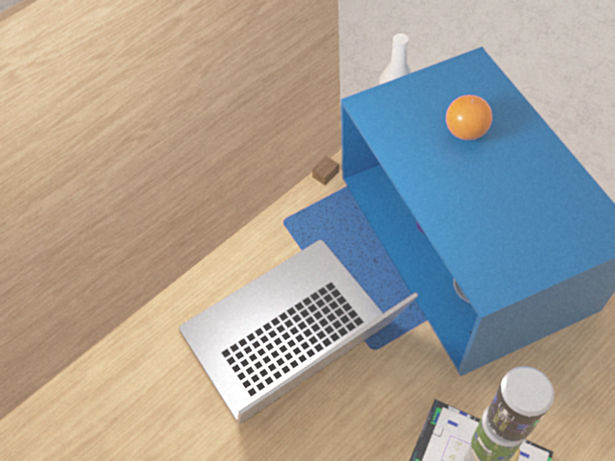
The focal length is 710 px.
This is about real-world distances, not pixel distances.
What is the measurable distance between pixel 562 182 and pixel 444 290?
12.62 inches

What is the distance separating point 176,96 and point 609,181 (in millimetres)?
1757

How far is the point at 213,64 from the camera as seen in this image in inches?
62.89

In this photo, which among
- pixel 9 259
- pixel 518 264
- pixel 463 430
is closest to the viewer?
pixel 518 264

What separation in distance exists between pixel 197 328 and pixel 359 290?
33.2cm

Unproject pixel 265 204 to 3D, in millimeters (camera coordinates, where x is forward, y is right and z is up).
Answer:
(2153, -127, 80)

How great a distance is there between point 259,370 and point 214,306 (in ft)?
0.546

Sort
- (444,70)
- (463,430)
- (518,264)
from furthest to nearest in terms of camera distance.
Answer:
1. (444,70)
2. (463,430)
3. (518,264)

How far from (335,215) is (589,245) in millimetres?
550

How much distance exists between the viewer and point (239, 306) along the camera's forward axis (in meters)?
1.419

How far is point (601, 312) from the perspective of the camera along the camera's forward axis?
138.4 cm

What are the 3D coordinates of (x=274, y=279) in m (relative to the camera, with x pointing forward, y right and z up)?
(1.448, -0.068, -0.101)

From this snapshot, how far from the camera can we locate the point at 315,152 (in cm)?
217.6

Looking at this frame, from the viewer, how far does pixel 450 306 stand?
1398mm

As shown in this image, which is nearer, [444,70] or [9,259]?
[444,70]

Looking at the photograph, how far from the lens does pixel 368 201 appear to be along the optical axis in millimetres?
1543

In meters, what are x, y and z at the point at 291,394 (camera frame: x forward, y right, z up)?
(1.329, -0.030, -0.308)

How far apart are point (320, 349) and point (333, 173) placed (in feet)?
1.379

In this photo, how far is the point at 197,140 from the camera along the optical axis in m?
1.725

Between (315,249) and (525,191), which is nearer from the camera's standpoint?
(525,191)

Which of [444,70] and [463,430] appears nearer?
[463,430]

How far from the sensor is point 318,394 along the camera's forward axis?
1.326 meters

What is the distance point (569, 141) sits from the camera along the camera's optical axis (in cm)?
272.6
